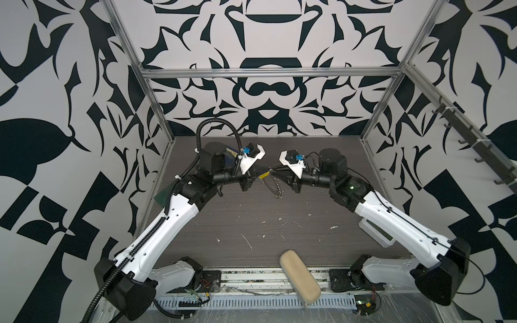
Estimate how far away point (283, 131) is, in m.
1.258
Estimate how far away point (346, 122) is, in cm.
119.8
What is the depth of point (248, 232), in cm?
87.7
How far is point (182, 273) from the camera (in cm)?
59.7
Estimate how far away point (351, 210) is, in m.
0.534
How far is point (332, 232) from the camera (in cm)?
87.9
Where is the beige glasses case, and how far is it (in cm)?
(308, 290), 70.2 cm
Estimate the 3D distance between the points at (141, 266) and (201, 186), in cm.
19.4
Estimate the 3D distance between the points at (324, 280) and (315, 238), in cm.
15.5
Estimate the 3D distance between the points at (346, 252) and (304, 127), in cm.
70.6
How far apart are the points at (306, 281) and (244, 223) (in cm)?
33.0
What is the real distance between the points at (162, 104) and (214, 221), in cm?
68.6
